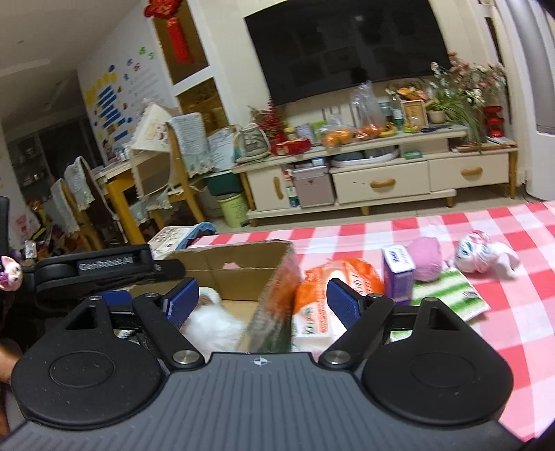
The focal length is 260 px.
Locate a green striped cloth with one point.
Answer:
(447, 298)

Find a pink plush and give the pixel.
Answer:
(425, 258)

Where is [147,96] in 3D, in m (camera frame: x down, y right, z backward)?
(-1.090, -1.039, -1.986)

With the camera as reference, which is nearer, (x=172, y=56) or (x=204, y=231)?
(x=204, y=231)

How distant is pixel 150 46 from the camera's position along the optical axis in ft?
5.655

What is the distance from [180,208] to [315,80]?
1487 millimetres

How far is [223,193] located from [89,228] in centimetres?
117.9

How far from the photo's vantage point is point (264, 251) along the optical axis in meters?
0.337

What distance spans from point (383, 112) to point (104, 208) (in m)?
1.882

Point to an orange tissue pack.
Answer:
[326,295]

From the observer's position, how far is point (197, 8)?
4.648 feet

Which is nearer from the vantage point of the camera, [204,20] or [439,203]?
[439,203]

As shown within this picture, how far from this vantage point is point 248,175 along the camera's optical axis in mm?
1603

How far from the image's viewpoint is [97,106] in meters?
2.324

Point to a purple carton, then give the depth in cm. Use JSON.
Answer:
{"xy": [397, 273], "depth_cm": 23.5}

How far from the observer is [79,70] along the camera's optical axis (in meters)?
2.166

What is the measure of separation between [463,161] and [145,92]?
2.447 meters

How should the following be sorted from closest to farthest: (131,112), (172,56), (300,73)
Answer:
(300,73) < (172,56) < (131,112)

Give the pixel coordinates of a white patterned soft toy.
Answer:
(478, 256)

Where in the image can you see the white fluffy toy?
(211, 326)

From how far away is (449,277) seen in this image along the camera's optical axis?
27.0 cm

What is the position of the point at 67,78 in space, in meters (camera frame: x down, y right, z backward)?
(-1.762, -2.464, -2.178)

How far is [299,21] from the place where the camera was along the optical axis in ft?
3.997
